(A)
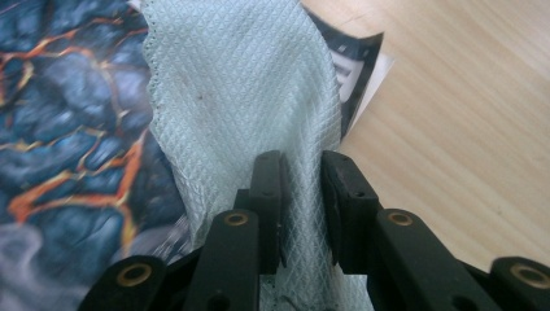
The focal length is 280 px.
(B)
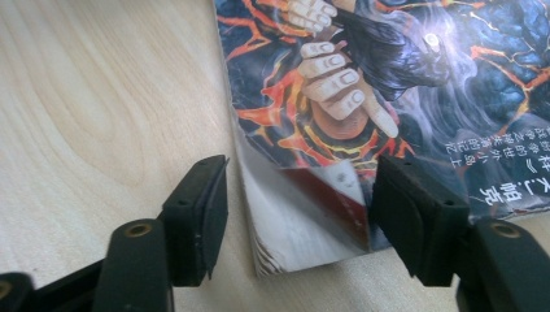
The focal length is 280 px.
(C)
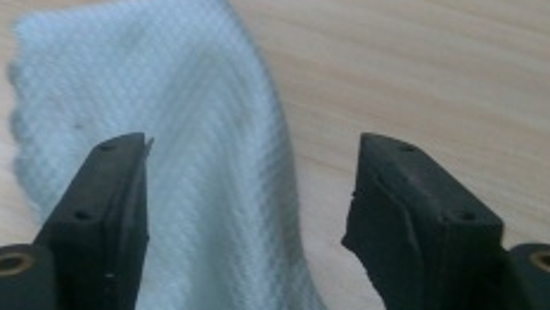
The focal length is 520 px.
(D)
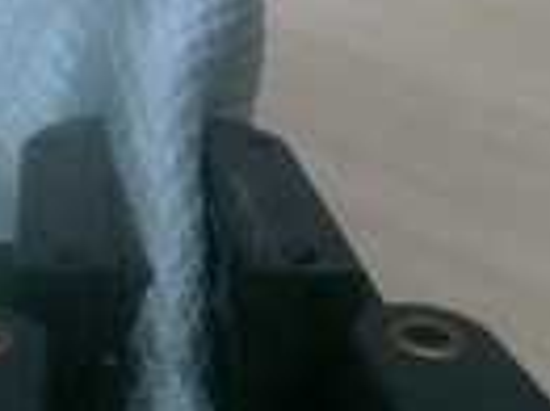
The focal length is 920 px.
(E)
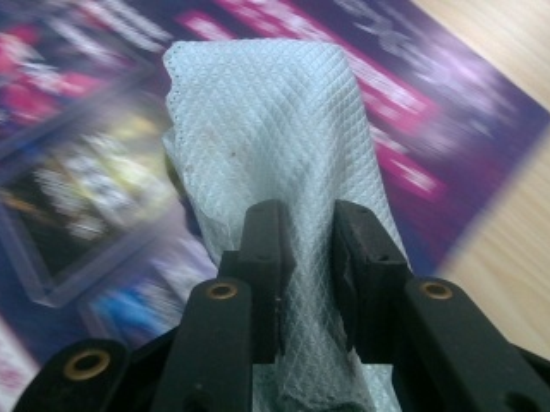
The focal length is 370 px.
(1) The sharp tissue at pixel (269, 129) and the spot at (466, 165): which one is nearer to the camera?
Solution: the sharp tissue at pixel (269, 129)
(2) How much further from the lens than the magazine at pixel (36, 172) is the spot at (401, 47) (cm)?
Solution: about 5.0 cm
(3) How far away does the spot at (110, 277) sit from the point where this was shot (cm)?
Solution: about 10.4 cm
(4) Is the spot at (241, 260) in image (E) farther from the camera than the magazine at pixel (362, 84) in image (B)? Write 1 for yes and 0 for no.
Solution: 0
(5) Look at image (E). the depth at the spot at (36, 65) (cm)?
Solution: about 12.4 cm
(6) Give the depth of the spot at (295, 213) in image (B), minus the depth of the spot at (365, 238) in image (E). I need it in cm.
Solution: 2.8 cm
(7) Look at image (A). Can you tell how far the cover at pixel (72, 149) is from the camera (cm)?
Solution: about 10.2 cm
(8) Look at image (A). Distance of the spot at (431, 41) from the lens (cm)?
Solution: about 17.2 cm
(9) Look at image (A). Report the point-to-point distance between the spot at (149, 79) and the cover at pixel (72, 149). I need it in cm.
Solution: about 3.9 cm
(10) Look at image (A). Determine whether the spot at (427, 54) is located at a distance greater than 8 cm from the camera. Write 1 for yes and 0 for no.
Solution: 1
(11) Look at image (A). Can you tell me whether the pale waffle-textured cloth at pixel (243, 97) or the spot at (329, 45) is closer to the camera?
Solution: the pale waffle-textured cloth at pixel (243, 97)
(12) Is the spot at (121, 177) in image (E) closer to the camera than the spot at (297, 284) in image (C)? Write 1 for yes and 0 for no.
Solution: 1
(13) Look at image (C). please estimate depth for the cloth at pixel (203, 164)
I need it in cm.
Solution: about 14.1 cm
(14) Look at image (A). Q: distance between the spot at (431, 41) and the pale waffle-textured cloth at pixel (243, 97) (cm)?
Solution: about 13.7 cm
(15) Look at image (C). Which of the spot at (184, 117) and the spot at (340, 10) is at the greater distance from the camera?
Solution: the spot at (340, 10)
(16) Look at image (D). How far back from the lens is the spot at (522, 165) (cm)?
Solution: about 22.3 cm
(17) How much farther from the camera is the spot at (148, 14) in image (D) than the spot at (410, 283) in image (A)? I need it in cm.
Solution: 4.2 cm
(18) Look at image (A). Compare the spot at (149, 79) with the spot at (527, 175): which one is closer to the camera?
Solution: the spot at (149, 79)
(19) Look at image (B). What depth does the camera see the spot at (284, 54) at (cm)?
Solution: about 12.6 cm
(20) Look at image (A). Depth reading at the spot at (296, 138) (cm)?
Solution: about 9.7 cm
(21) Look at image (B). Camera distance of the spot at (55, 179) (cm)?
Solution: about 10.7 cm
